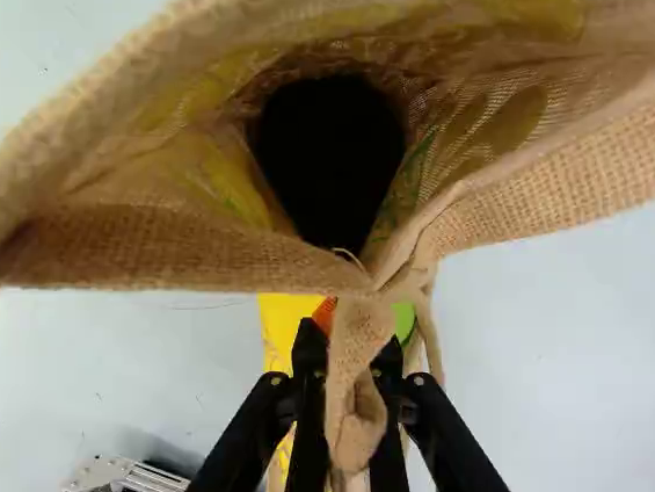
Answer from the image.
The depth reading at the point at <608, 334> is 14 in.
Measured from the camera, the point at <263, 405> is 4 in away.
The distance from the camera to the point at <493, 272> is 13 in.
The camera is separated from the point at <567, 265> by 13 in.
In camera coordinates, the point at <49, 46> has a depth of 12 in.
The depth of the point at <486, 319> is 14 in.
